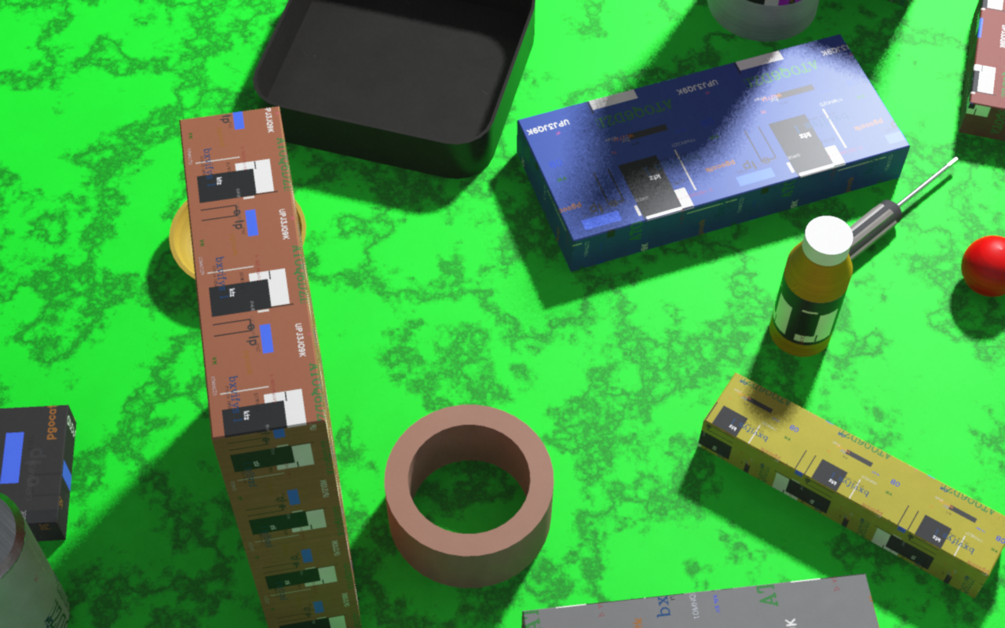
- spatial distance the ball at <985, 266> to the box at <708, 151>: 20.8 centimetres
- the box at <708, 151> depth value: 115.0 centimetres
- sensor-to-ball at <985, 266> distance: 109.9 centimetres
- pixel <172, 140> z distance from camera: 120.1 centimetres
- pixel <820, 281> camera depth: 103.0 centimetres
- pixel <853, 254> depth value: 113.1 centimetres
